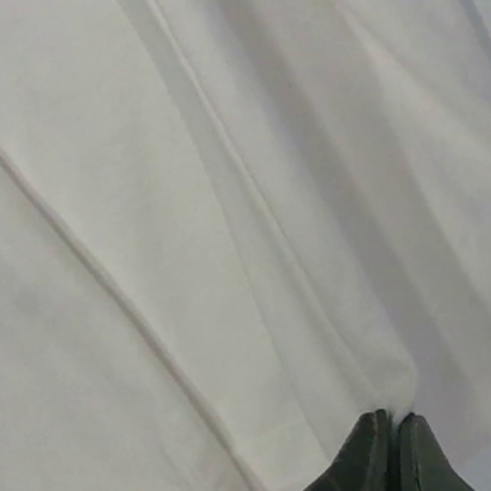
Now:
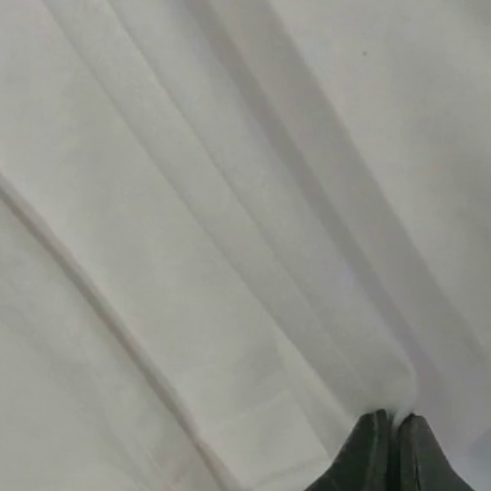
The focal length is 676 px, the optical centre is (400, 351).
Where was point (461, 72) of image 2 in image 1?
[431, 151]
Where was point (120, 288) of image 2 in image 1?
[170, 333]
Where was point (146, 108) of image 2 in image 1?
[187, 190]
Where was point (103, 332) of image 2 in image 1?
[156, 370]
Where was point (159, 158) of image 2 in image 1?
[198, 228]
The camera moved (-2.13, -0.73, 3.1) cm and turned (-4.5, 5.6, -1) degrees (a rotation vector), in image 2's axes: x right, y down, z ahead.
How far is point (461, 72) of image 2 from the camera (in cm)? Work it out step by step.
Match in image 1: (431, 151)
Lens distortion: small
Corrected for the turn = (431, 151) rotated by (4.5, -5.6, 1) degrees = (369, 92)
Parallax in x = 369 - 461 = -92 px
Pixels from centre = 369 - 400 = -31 px
Depth = (focal length * move right - pixels from centre * move ahead) / parallax = (676 * (-2.13) - (-31) * 3.1) / (-92) = (-1439.88 - (-96.1)) / (-92) = -1343.78 / (-92) = 14.6 cm
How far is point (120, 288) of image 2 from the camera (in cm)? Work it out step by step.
Match in image 1: (170, 333)
Lens distortion: small
Corrected for the turn = (170, 333) rotated by (4.5, -5.6, 1) degrees = (93, 273)
Parallax in x = 93 - 120 = -27 px
Pixels from centre = 93 - 400 = -307 px
Depth = (focal length * move right - pixels from centre * move ahead) / parallax = (676 * (-2.13) - (-307) * 3.1) / (-27) = (-1439.88 - (-951.7)) / (-27) = -488.18 / (-27) = 18.1 cm
